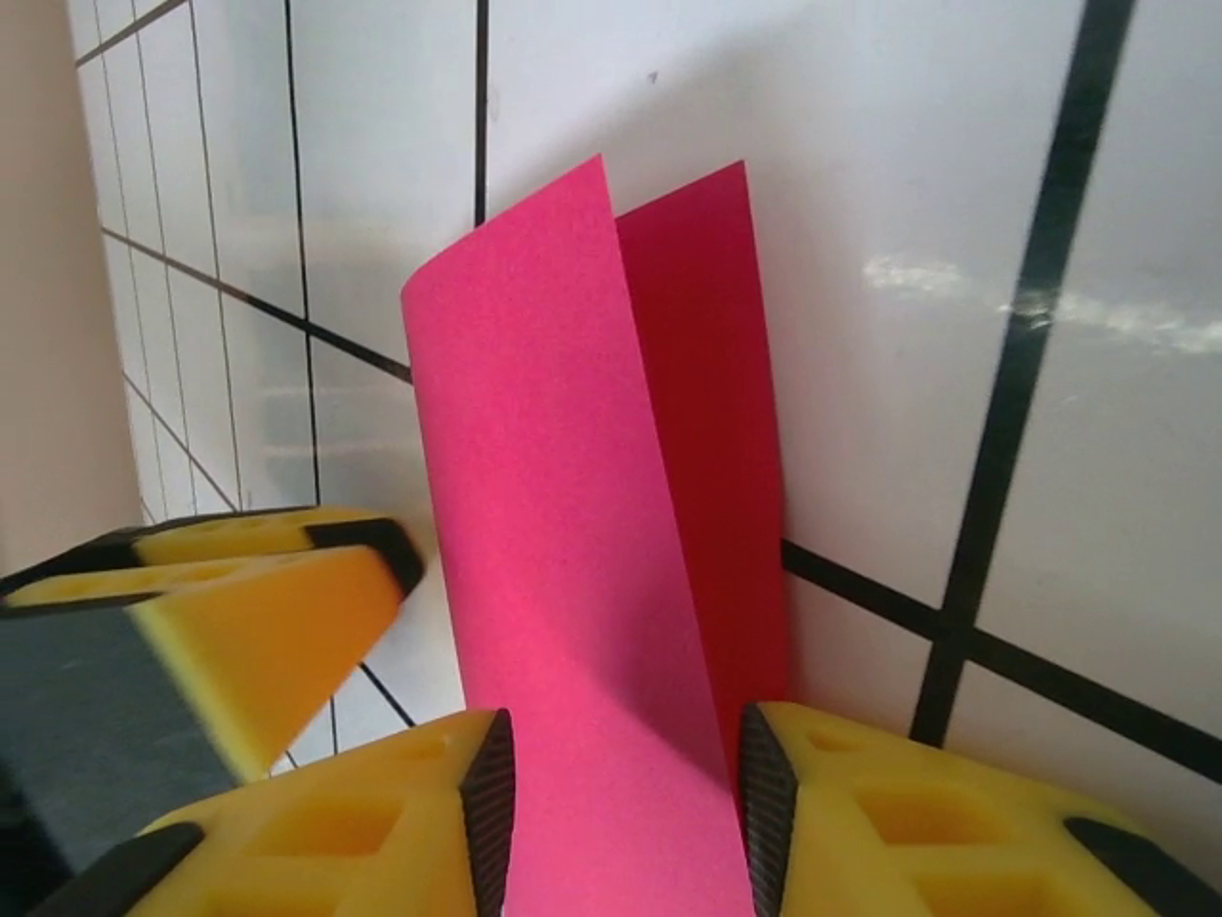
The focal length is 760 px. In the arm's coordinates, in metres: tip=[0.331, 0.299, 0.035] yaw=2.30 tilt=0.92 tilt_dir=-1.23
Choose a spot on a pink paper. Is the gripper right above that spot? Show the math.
Pink paper: at (569, 505)
Spot straight below the gripper: (664, 728)
Gap right in the image ≈ -0.016 m
Gap up in the image ≈ 0.027 m
Image right, in the arm's axes = (cos(yaw), sin(yaw)) = (cos(2.30), sin(2.30)) = (-0.666, 0.746)
Image up, in the arm's axes = (-sin(yaw), cos(yaw)) = (-0.746, -0.666)
Move = gap right * image right + gap up * image up = -0.016 * (-0.666, 0.746) + 0.027 * (-0.746, -0.666) = (-0.009, -0.030) m
Goal = tip + move = (0.331, 0.299) + (-0.009, -0.030) = (0.322, 0.269) m
Distance to move = sqrt((-0.009)^2 + (-0.030)^2) = 0.031 m
Lined up (within 0.02 m)? 0.031 >= 0.02, so no
